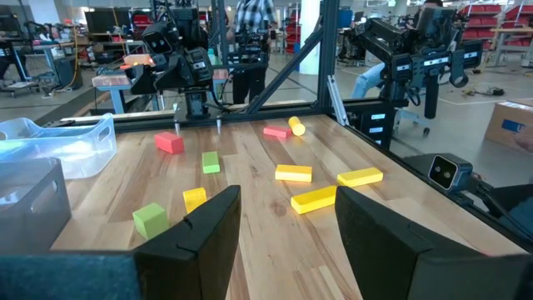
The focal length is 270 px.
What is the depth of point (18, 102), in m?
3.357
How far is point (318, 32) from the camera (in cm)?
70.8
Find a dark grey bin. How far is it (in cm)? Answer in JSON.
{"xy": [34, 198], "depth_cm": 29.5}
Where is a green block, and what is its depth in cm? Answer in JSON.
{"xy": [151, 220], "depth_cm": 33.2}
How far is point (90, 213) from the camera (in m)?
0.388
